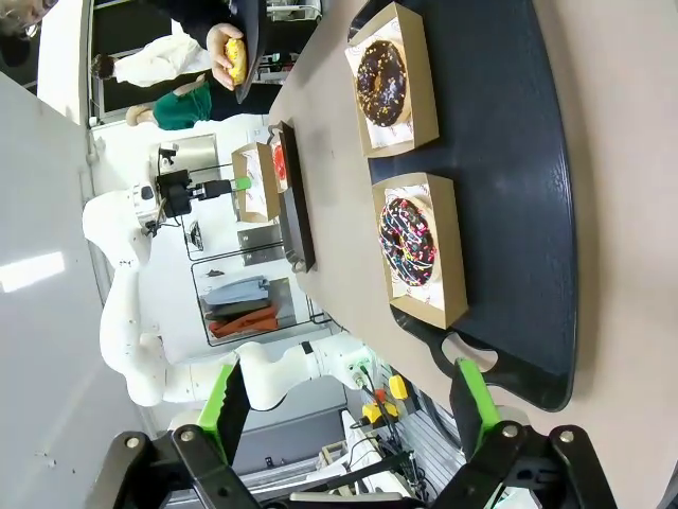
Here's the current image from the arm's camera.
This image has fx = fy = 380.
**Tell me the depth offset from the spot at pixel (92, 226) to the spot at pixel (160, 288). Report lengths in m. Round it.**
3.4

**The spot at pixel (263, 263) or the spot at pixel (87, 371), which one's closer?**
spot at pixel (87, 371)

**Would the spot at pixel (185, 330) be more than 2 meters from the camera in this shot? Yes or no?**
Yes.

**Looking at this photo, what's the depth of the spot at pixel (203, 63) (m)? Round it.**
2.0

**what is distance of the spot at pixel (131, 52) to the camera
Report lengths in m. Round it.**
3.4

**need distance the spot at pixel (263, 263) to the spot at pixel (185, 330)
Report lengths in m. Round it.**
1.2

